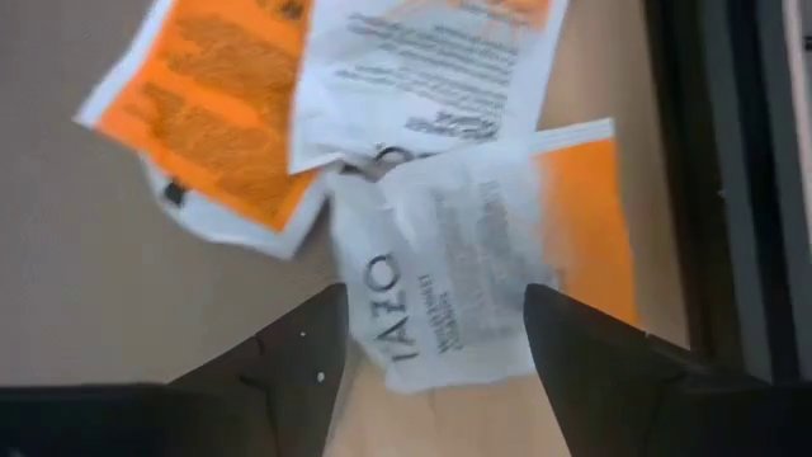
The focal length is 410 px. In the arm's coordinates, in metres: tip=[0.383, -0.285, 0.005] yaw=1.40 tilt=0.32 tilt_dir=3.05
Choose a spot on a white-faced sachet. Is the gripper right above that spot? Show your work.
White-faced sachet: at (457, 272)
Where the gripper would land: (440, 297)
Gap right in the image ≈ 0.005 m
Gap up in the image ≈ 0.007 m
Image right, in the arm's axes = (cos(yaw), sin(yaw)) = (cos(1.40), sin(1.40)) = (0.170, 0.985)
Image up, in the arm's axes = (-sin(yaw), cos(yaw)) = (-0.985, 0.170)
Move = gap right * image right + gap up * image up = 0.005 * (0.170, 0.985) + 0.007 * (-0.985, 0.170) = (-0.006, 0.006) m
Goal = tip + move = (0.383, -0.285) + (-0.006, 0.006) = (0.377, -0.279) m
Length of the move = sqrt((-0.006)^2 + 0.006^2) = 0.008 m
Lined up (within 0.02 m)? 0.008 < 0.02, so yes
